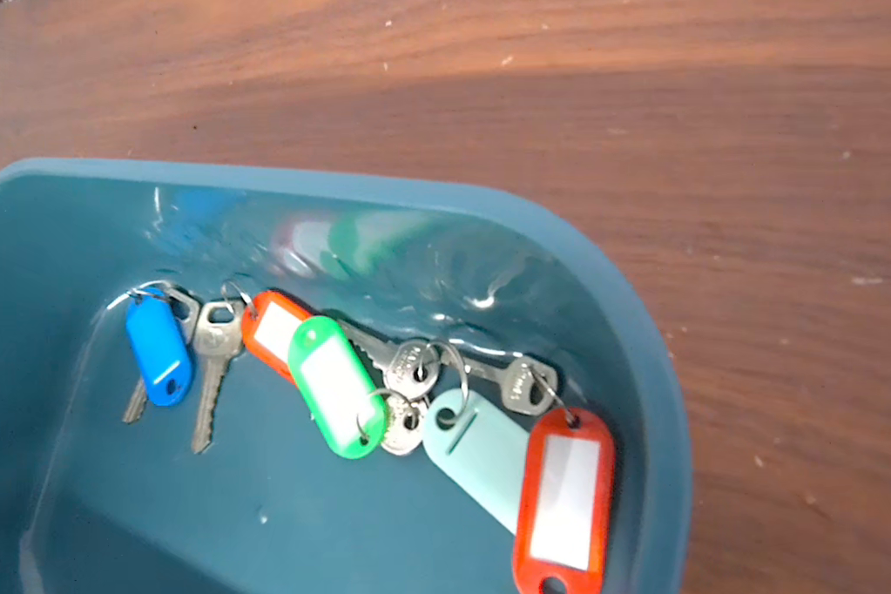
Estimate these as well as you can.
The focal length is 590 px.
> If the arm was aimed at the red tag located at (569, 453) but stopped at the green-tagged key located at (325, 366), on which side of its target did it miss, left or right?
A) left
B) right
A) left
> Seen by the camera, which item is not farther left, the red tag located at (569, 453) or the green-tagged key located at (325, 366)?
A) the green-tagged key
B) the red tag
B) the red tag
